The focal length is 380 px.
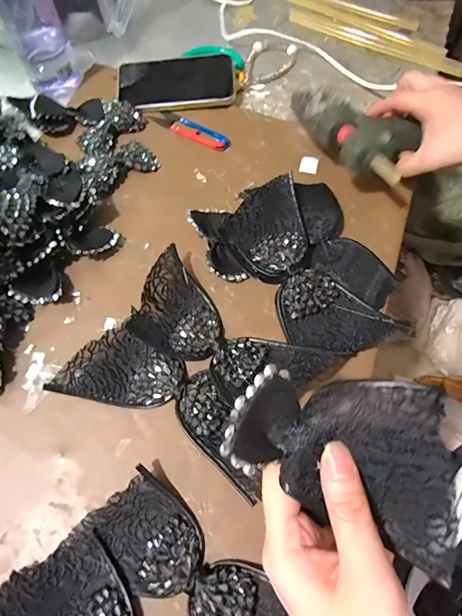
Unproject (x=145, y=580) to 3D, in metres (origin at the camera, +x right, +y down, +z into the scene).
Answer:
(-0.067, 0.211, 0.293)

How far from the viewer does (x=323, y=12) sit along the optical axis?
0.587 m

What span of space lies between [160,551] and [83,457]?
0.103 metres

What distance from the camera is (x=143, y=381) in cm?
35.5

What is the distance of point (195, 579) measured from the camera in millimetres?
290

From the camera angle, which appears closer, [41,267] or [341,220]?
[41,267]

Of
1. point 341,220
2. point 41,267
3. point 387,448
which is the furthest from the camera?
point 341,220

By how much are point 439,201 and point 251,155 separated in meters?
0.766

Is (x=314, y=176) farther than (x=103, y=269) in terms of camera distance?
Yes

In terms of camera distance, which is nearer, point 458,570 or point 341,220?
point 458,570

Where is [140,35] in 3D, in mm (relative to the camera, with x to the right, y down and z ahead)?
(-137, -415, 575)

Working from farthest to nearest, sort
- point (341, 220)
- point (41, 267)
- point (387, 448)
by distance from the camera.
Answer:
point (341, 220) > point (41, 267) > point (387, 448)

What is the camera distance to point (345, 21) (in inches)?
22.94

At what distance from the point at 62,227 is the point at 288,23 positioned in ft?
1.578

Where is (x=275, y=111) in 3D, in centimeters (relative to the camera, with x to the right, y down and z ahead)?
(6.0, -26.7, 51.3)

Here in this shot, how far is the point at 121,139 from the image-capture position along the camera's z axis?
0.483 m

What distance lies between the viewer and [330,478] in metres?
0.193

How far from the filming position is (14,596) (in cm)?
27.4

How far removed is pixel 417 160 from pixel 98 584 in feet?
1.615

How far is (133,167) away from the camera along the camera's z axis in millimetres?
458

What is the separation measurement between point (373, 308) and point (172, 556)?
0.921 ft

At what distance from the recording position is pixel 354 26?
0.580m

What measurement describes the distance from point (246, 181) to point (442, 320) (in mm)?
881
